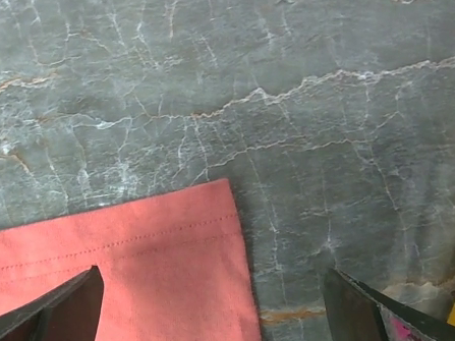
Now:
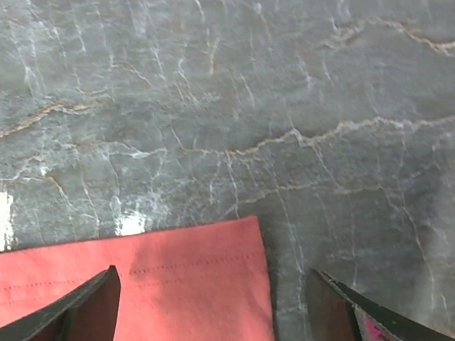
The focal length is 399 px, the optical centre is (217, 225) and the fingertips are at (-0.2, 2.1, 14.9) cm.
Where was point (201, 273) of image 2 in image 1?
[176, 240]
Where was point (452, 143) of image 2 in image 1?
[414, 90]
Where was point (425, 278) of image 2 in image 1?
[398, 228]
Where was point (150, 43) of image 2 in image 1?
[106, 8]
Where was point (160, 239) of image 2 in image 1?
[131, 210]
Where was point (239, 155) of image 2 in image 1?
[206, 118]
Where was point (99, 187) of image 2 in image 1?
[65, 162]
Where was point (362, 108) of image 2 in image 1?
[325, 62]
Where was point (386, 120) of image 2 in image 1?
[348, 72]
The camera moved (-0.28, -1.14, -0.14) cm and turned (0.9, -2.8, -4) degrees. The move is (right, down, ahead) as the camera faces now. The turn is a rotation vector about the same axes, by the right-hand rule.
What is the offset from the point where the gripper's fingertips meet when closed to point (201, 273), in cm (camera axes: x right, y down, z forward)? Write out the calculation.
Match in image 1: (176, 240)
Lens distortion: small
Without the rotation = (176, 240) rotated by (-0.9, 2.8, 4) degrees = (194, 244)
Shift in y = 244 - 273 = -29 px
Pixels from centre = 244 - 225 = 19 px
Depth = (focal length · move down - pixels from centre · move ahead) / shift = (399 · (-1.14) - 19 · (-0.14)) / (-29) = (-454.86 - (-2.66)) / (-29) = -452.2 / (-29) = 15.6 cm
Right of the camera = (x - centre x) · depth / focal length = (201 - 217) · 15.6 / 399 = -0.6 cm
Down from the camera = (y - centre y) · depth / focal length = (273 - 225) · 15.6 / 399 = 1.9 cm
From the fingertips = (right, down, depth) - fingertips = (-0.6, 1.9, 15.6) - (-0.2, 2.1, 14.9) = (-0.4, -0.2, 0.7) cm
Would closing now pinch that exact spot? maybe
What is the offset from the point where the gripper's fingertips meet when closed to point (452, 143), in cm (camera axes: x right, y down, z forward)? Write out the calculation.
Match in image 1: (414, 90)
Lens distortion: small
Without the rotation = (414, 90) rotated by (-0.9, 2.8, 4) degrees = (447, 109)
Shift in y = 109 - 143 = -34 px
Pixels from centre = 109 - 225 = -116 px
Depth = (focal length · move down - pixels from centre · move ahead) / shift = (399 · (-1.14) - (-116) · (-0.14)) / (-34) = (-454.86 - 16.24) / (-34) = -471.1 / (-34) = 13.9 cm
Right of the camera = (x - centre x) · depth / focal length = (452 - 217) · 13.9 / 399 = 8.2 cm
Down from the camera = (y - centre y) · depth / focal length = (143 - 225) · 13.9 / 399 = -2.9 cm
From the fingertips = (right, down, depth) - fingertips = (8.2, -2.9, 13.9) - (-0.2, 2.1, 14.9) = (8.4, -5.0, -1.0) cm
Would closing now pinch that exact spot? no
